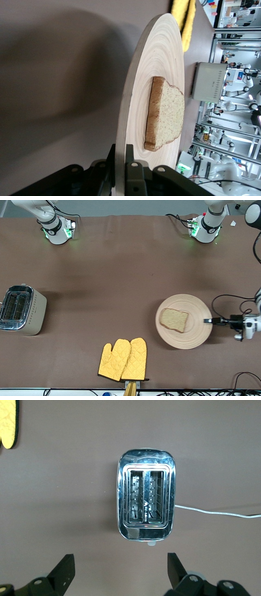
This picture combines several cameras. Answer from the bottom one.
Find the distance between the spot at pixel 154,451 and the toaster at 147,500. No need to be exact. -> 13 cm
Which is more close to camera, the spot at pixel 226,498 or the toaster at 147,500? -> The toaster at 147,500
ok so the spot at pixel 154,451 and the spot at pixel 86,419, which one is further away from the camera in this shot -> The spot at pixel 86,419
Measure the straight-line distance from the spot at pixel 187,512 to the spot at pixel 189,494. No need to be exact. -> 7 cm
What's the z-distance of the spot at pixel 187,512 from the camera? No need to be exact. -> 60 cm
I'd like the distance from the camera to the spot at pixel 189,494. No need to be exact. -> 59 cm
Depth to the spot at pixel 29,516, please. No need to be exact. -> 60 cm
